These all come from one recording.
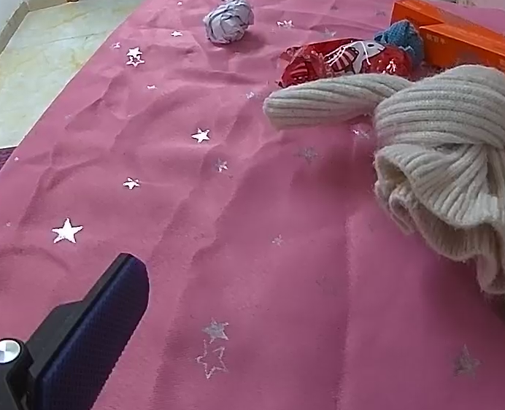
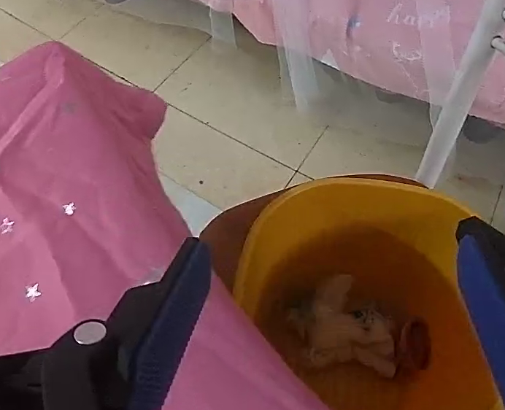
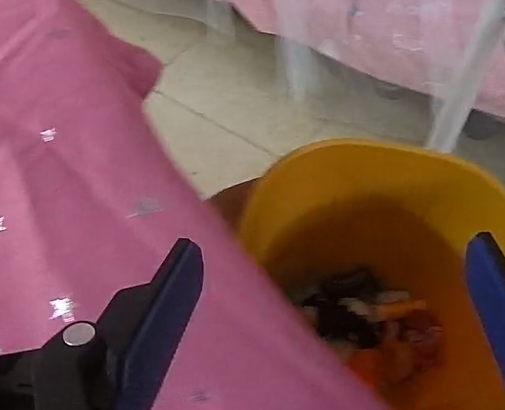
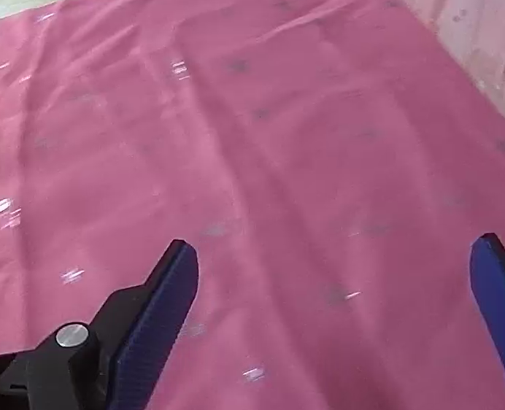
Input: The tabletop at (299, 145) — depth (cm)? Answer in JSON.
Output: {"answer_cm": 21}
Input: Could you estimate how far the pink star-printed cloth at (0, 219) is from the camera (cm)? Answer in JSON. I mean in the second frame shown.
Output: {"answer_cm": 23}
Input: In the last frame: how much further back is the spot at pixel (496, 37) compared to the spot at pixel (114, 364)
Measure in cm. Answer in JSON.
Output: {"answer_cm": 77}
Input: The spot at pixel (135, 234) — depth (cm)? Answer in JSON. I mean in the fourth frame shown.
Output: {"answer_cm": 19}
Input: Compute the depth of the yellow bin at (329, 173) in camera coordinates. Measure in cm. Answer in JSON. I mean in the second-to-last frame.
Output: {"answer_cm": 35}
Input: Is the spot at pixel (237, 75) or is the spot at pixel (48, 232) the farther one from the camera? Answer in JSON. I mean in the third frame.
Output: {"answer": "spot at pixel (237, 75)"}
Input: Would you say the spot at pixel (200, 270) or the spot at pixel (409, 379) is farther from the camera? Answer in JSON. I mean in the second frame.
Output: {"answer": "spot at pixel (409, 379)"}
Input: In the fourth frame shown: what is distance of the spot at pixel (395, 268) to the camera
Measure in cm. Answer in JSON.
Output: {"answer_cm": 17}
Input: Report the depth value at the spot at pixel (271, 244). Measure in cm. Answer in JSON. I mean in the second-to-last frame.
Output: {"answer_cm": 38}
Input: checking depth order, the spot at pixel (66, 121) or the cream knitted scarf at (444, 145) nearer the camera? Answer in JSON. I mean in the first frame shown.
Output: {"answer": "cream knitted scarf at (444, 145)"}
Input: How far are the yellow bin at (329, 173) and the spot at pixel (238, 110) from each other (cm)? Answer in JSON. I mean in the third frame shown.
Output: {"answer_cm": 87}
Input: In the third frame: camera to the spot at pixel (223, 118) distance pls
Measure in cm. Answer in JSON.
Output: {"answer_cm": 117}
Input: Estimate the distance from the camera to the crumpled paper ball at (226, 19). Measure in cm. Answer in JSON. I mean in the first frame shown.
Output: {"answer_cm": 29}
